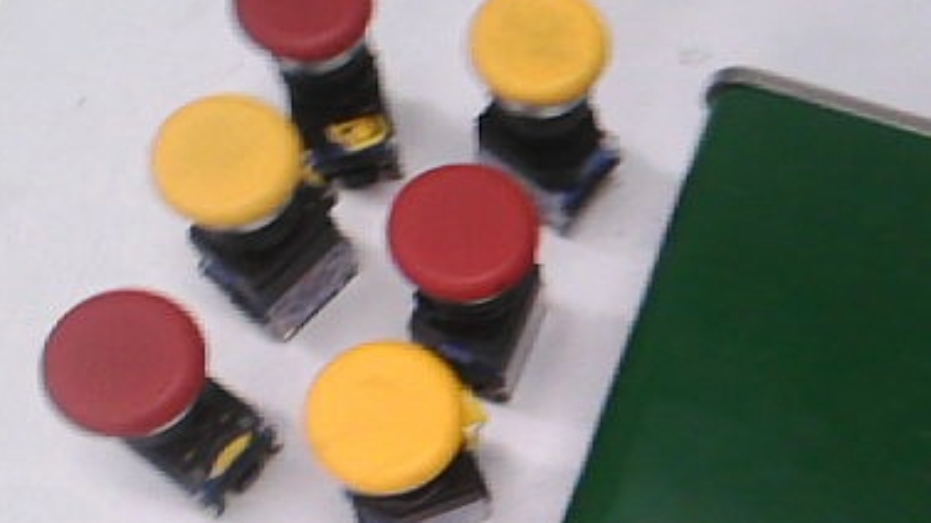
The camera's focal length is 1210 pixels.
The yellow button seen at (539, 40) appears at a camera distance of 31.9 cm.
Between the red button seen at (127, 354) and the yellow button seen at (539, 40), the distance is 13.1 cm.
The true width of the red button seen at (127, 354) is 3.6 cm.
